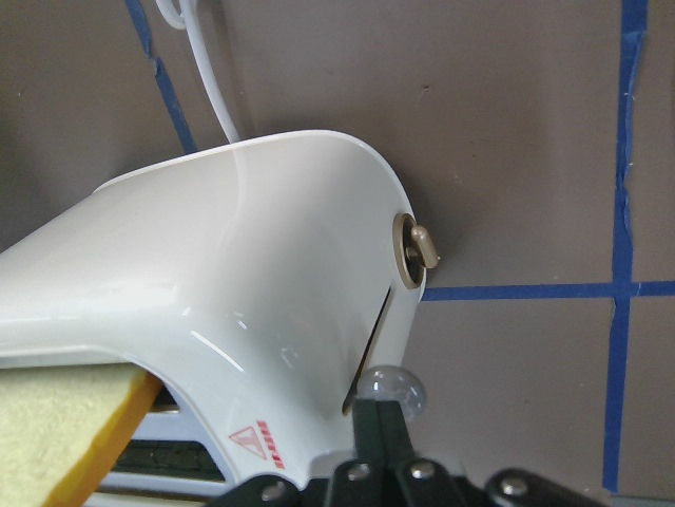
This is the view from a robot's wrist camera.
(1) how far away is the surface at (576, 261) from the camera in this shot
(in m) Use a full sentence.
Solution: The surface at (576, 261) appears at a camera distance of 0.273 m.
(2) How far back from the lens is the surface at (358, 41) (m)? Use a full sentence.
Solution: Along the camera's viewing axis, the surface at (358, 41) is 0.245 m out.
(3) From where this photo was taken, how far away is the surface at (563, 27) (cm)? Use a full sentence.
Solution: The camera is separated from the surface at (563, 27) by 21.6 cm.
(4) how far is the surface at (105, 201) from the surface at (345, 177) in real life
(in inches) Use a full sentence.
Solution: The surface at (345, 177) and the surface at (105, 201) sit about 5.4 in from each other.
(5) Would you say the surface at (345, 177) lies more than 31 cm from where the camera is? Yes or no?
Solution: no
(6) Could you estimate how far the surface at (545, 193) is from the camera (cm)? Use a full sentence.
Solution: Relative to the camera, the surface at (545, 193) sits at a depth of 25.9 cm.
